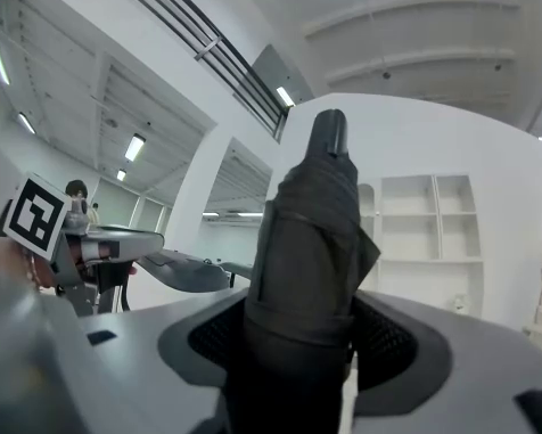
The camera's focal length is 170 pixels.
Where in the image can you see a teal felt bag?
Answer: Not in frame.
